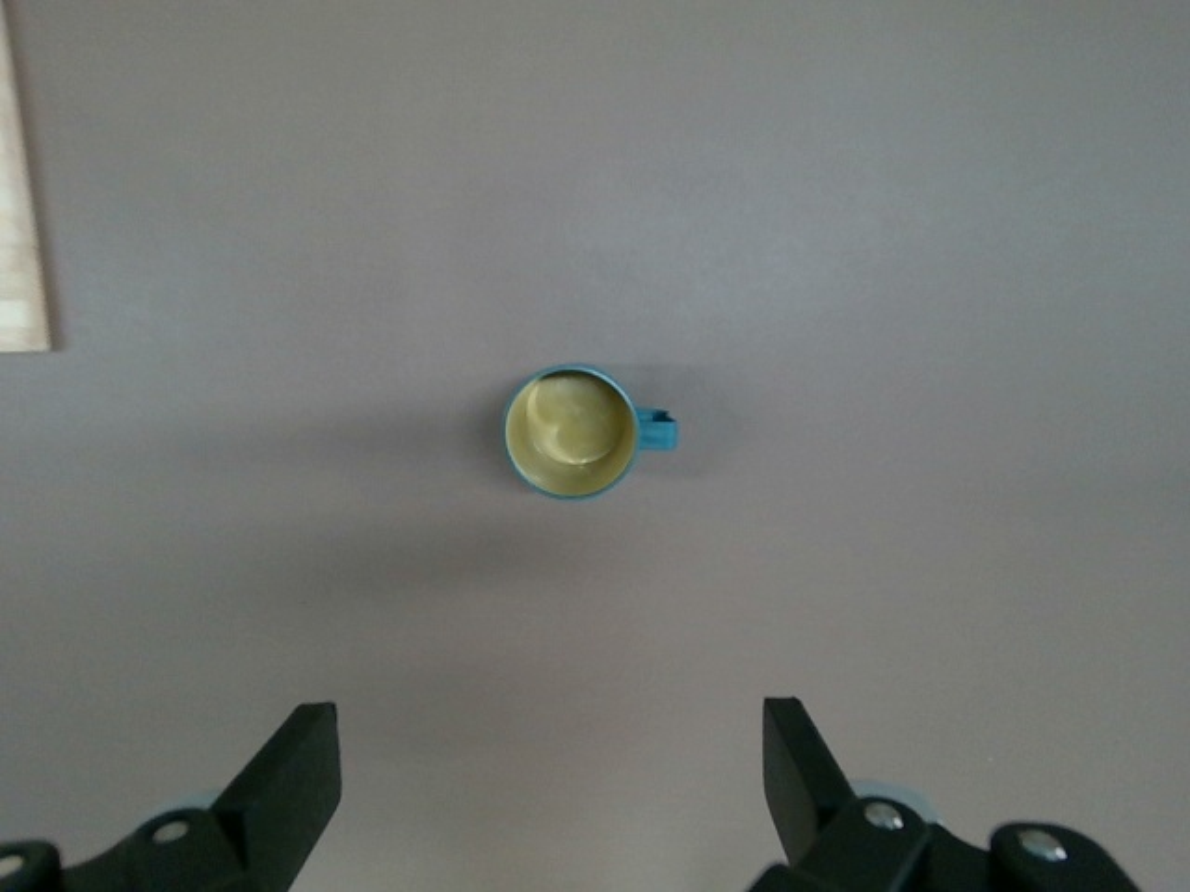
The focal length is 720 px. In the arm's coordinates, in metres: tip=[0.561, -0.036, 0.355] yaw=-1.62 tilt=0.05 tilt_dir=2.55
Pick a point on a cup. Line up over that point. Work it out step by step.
Cup: pixel (577, 432)
Where the gripper would land: (594, 449)
Error right in the picture ≈ -0.012 m
Error up in the picture ≈ 0.012 m
Picture right, in the arm's axes = (cos(yaw), sin(yaw)) = (cos(-1.62), sin(-1.62)) = (-0.049, -0.999)
Picture up, in the arm's axes = (-sin(yaw), cos(yaw)) = (0.999, -0.049)
Move = error right · picture right + error up · picture up = -0.012 · (-0.049, -0.999) + 0.012 · (0.999, -0.049) = (0.013, 0.011) m
Goal = tip + move = (0.561, -0.036) + (0.013, 0.011) = (0.574, -0.025) m
Distance to move = √(0.013² + 0.011²) = 0.017 m
Lined up to begin with (within 0.02 m)? 0.017 < 0.02, so yes
